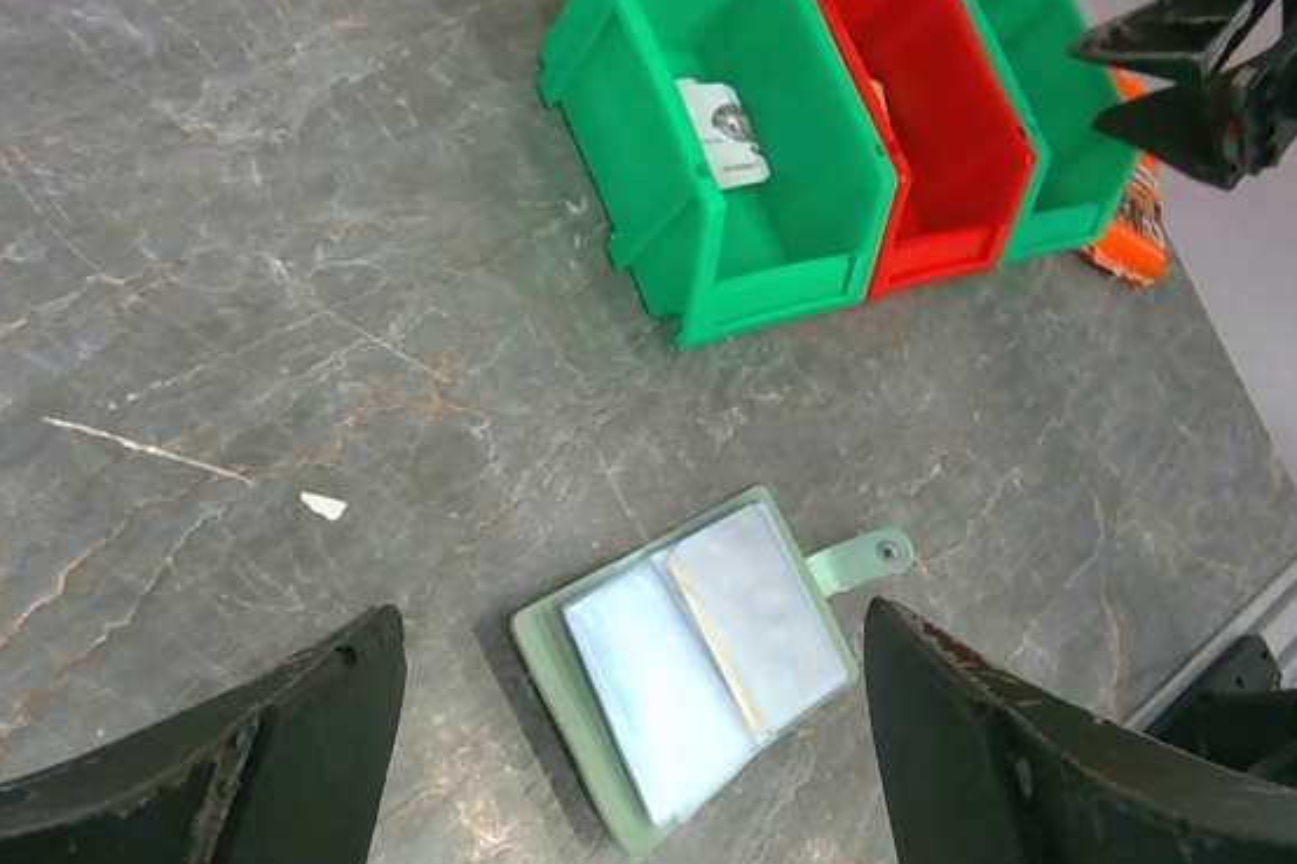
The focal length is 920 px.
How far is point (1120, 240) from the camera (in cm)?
62.9
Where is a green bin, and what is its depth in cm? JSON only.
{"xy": [715, 10], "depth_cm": 47.1}
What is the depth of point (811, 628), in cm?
42.4
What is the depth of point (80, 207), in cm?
33.0
